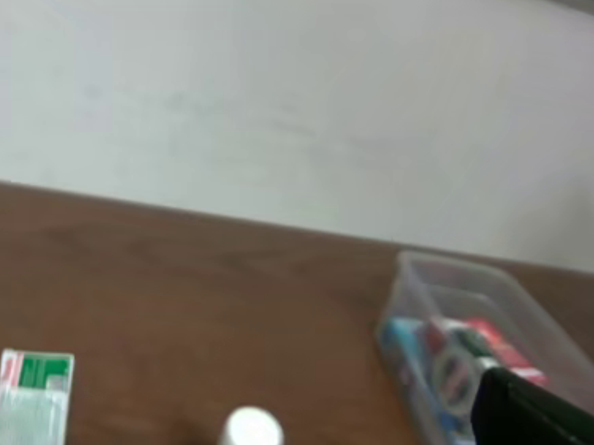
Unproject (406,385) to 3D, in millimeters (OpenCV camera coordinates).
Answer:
(97, 148, 489)

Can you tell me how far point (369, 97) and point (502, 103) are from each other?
0.601 feet

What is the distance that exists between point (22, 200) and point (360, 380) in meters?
0.425

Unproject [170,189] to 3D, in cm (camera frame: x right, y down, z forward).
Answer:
(-16.3, -4.2, 64.2)

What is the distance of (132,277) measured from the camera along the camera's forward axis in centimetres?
51.4

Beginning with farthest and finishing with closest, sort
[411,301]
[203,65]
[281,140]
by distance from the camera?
1. [281,140]
2. [203,65]
3. [411,301]

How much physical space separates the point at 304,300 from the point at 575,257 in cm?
53.3

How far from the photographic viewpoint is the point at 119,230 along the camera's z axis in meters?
0.580

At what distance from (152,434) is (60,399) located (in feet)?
0.250

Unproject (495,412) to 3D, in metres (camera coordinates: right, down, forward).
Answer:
(0.033, 0.033, 0.094)

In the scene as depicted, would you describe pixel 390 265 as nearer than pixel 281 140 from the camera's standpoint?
No

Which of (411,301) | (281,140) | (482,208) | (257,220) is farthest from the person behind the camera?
(482,208)

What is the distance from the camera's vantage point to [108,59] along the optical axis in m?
0.545

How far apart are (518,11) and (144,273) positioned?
1.745 feet

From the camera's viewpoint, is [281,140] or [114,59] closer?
[114,59]

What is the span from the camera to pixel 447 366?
1.453 ft

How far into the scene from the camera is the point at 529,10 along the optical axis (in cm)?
65.1

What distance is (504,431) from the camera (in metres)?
0.091

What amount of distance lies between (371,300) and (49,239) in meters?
0.375

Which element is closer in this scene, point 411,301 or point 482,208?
point 411,301

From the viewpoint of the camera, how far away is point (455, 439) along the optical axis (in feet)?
1.371

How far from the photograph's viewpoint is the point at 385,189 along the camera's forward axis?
2.377ft

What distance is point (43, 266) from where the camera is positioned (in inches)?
18.95
